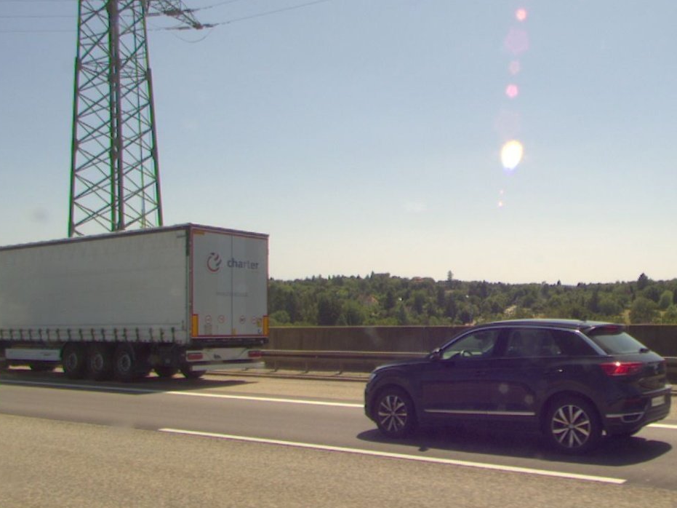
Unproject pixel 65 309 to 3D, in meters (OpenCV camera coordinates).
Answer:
(-7.90, 1.67, 23.10)

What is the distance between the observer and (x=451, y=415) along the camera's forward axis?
28.9ft

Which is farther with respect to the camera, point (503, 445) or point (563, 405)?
point (503, 445)

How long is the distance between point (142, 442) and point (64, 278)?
14.4 metres

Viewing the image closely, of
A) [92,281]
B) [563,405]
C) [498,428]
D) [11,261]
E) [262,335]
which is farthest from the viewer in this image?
[11,261]

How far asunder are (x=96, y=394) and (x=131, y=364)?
3777 mm

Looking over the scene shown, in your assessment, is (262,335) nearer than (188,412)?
No

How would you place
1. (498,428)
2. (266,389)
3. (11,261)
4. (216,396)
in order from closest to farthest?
(498,428) < (216,396) < (266,389) < (11,261)

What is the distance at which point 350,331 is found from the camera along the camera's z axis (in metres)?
21.8

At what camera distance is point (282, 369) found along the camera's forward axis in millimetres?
22701

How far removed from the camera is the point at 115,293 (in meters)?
21.3

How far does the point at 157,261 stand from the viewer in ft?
66.0

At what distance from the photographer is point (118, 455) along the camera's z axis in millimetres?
8878

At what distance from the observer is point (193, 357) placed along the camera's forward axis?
19.1m

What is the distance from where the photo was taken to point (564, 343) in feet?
26.2

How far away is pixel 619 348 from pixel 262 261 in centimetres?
1350

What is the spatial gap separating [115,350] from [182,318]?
320 cm

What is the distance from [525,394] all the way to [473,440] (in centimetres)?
121

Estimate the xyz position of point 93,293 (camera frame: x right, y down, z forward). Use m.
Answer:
(-6.79, 1.16, 22.05)

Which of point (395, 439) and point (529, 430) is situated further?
point (395, 439)

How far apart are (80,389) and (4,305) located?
793 cm

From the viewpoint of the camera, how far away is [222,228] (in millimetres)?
19310

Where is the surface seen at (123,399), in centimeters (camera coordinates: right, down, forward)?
(-436, 294, 1575)
